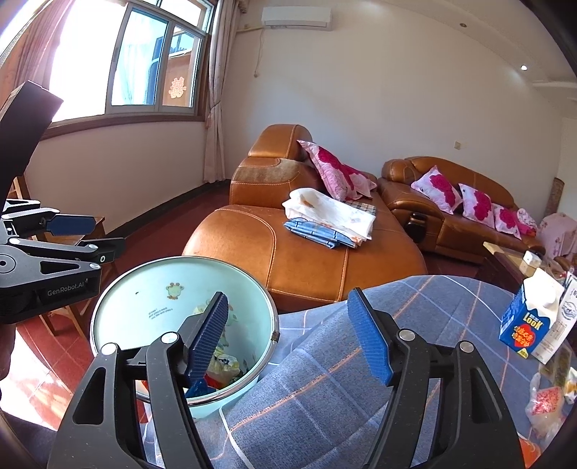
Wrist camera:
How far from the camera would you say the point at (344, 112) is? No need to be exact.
216 centimetres

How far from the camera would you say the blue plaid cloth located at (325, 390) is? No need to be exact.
14 centimetres

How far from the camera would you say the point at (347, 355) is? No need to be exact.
17 centimetres

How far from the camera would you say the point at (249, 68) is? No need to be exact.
208 centimetres

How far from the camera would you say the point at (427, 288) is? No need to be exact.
27 centimetres

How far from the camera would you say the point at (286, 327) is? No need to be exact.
42 centimetres

